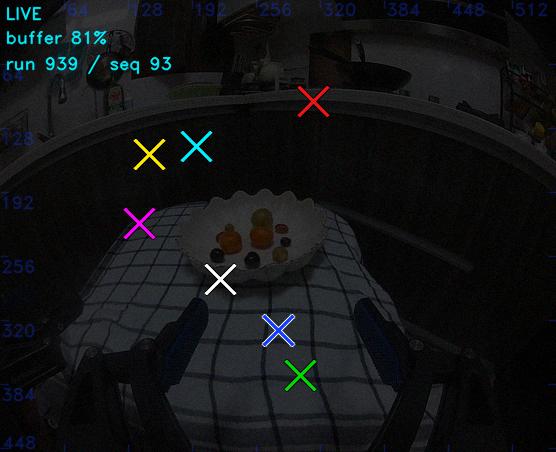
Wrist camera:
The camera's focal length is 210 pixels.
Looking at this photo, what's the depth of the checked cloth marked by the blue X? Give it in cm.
Close to 27.1 centimeters.
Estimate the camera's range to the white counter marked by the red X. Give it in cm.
58.5 centimeters.
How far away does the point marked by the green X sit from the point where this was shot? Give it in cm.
It's roughly 21.3 centimeters from the lens.
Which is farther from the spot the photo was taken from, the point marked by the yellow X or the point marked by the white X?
The point marked by the yellow X is the farther one.
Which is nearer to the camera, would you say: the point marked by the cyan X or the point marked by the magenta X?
The point marked by the magenta X is nearer the lens.
